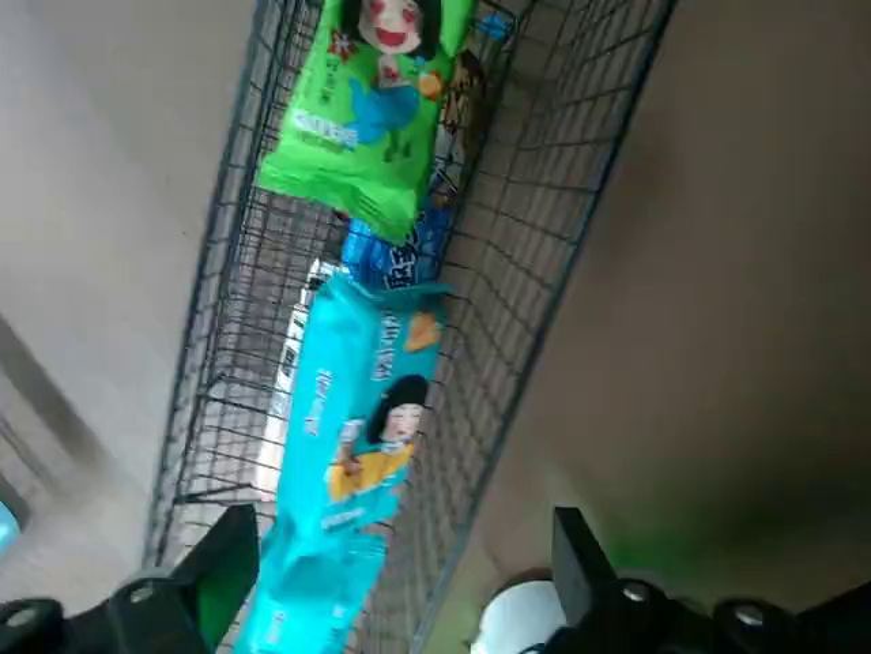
What is the two-direction offset between the gripper axis and the green snack bag at x=369, y=108, in centimetres? left 1.3, up 12.2
What is the Euclidean distance from the gripper fingertips to the long light blue snack bag at x=357, y=435, in centimetres? Just the number. 4.0
How far ahead along the tool axis is the green snack bag at x=369, y=108 from the TCP, in centimetres? Just the number. 2.3
